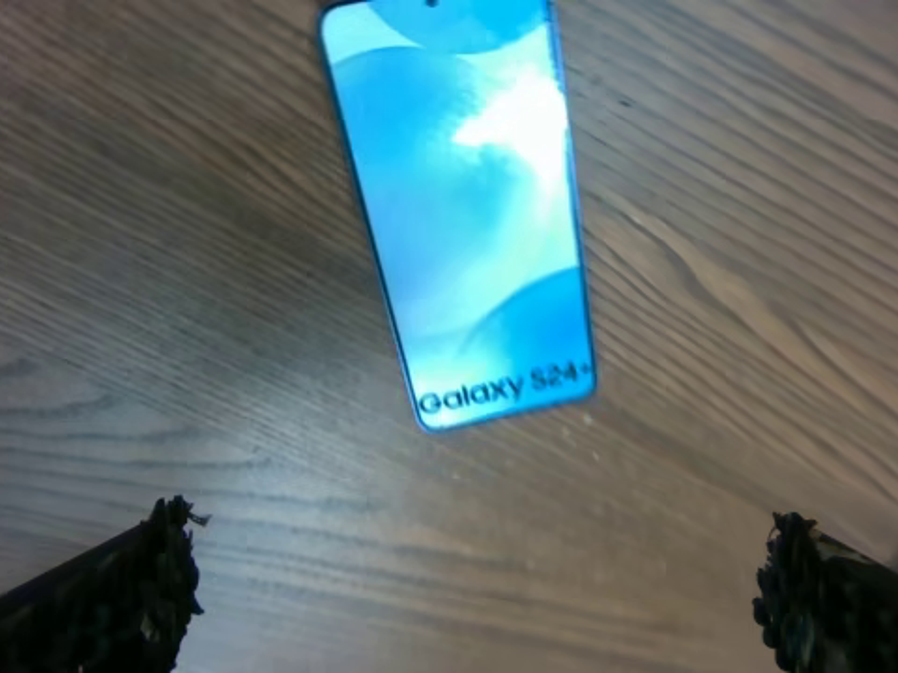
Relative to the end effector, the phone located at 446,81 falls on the left.
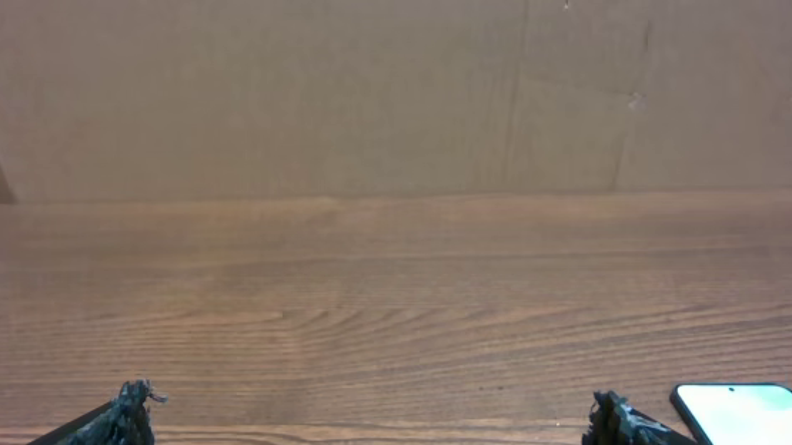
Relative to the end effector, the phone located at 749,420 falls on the right.
